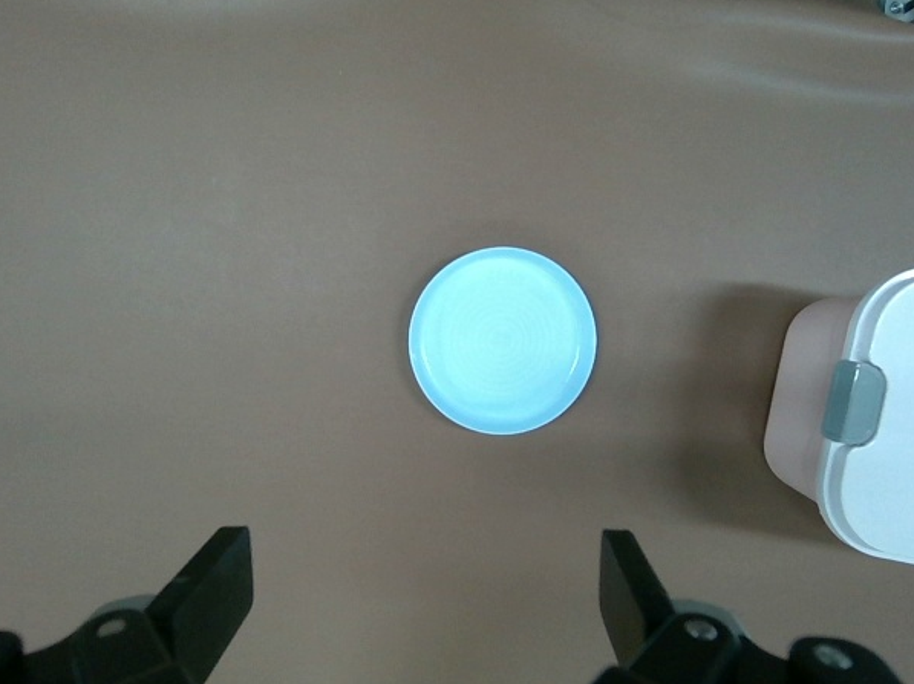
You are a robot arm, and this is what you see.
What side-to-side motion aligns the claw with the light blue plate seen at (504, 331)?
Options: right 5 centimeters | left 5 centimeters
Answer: right 5 centimeters
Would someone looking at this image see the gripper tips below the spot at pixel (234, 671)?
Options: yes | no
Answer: no
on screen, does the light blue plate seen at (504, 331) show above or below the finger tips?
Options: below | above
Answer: above
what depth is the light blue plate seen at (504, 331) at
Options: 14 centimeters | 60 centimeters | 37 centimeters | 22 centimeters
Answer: 60 centimeters
